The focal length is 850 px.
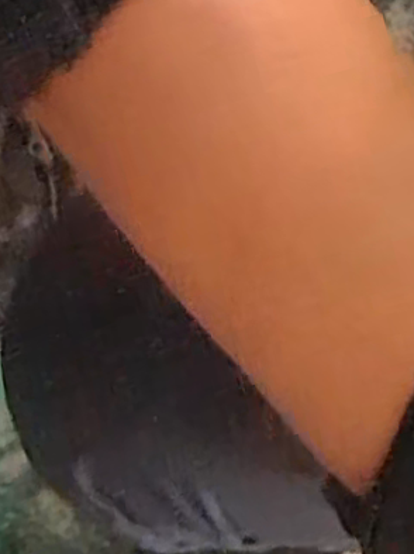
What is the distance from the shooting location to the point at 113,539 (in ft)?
2.046

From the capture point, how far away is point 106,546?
0.623 meters

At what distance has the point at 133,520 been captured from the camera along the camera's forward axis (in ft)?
2.054

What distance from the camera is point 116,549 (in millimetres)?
622

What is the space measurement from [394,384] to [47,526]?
0.535 m

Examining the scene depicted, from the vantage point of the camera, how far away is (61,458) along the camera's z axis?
64.9cm

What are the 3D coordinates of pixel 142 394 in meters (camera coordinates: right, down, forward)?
(-0.047, 0.085, 0.656)

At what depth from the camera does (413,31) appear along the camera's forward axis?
67.5cm

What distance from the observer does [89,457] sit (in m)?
0.649

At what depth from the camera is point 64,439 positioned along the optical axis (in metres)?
0.650

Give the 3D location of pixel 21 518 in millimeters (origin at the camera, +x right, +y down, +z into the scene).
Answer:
(-131, 169, 645)

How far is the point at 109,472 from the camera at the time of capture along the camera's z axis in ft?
2.113

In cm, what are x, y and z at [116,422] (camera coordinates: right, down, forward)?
(-6.6, 10.5, 65.4)
